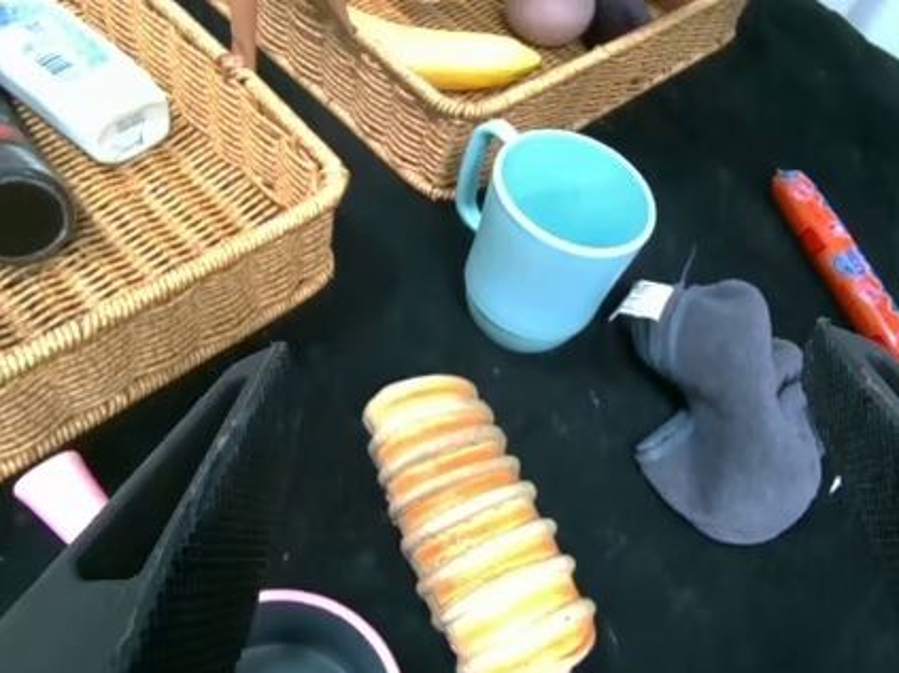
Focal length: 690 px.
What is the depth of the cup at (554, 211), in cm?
35.0
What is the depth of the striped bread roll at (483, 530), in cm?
28.9
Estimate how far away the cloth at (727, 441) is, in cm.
36.8
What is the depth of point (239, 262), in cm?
29.6
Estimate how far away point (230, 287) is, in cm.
30.7
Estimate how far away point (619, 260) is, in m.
0.316
